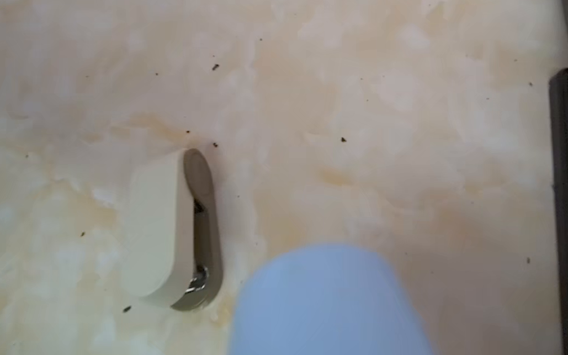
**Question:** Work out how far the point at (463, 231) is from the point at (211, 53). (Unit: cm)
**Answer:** 16.5

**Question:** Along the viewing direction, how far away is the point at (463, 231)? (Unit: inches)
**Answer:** 6.2

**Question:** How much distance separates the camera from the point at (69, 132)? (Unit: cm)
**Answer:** 23.2

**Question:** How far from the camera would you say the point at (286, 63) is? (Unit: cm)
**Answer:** 20.6

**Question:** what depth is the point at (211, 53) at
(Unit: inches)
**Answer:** 8.7

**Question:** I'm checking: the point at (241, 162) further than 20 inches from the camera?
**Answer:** no

